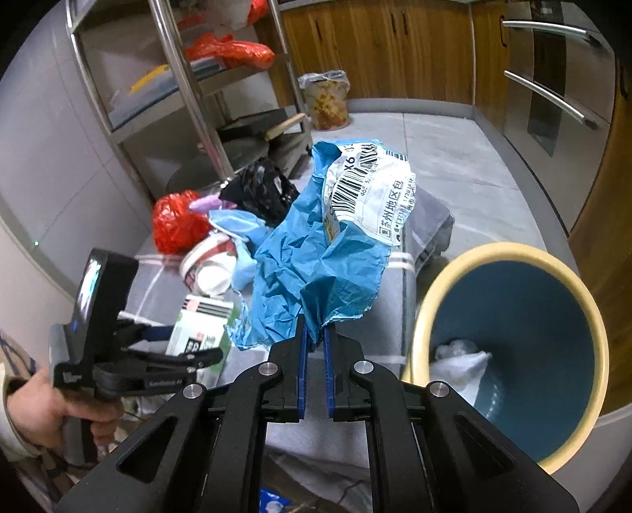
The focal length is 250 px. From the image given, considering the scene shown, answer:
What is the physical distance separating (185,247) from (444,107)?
148.4 cm

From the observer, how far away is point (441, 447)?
43 millimetres

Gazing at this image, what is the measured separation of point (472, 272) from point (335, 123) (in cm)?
114.9

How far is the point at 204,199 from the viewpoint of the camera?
0.35 metres

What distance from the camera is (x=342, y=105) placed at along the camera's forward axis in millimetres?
1081

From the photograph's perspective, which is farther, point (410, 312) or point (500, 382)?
point (500, 382)

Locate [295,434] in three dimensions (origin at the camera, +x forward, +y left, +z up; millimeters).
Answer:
(179, 18, -161)

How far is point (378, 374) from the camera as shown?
0.07m

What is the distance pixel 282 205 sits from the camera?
1.116ft

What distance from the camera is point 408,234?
306 mm

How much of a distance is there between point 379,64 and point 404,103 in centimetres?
27.6

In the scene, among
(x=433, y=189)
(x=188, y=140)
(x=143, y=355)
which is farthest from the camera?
(x=188, y=140)

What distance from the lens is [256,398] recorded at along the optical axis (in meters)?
0.06

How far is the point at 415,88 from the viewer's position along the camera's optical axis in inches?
41.76

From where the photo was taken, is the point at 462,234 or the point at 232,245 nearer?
the point at 232,245

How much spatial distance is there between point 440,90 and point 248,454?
5.128ft

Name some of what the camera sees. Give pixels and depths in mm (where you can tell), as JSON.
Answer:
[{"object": "steel shelf rack", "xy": [189, 89], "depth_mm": 327}, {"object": "black bag", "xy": [259, 188], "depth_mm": 311}, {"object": "crumpled blue mailing bag", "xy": [316, 253]}]

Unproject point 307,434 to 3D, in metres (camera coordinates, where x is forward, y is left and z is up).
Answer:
(0.177, 0.008, -0.160)
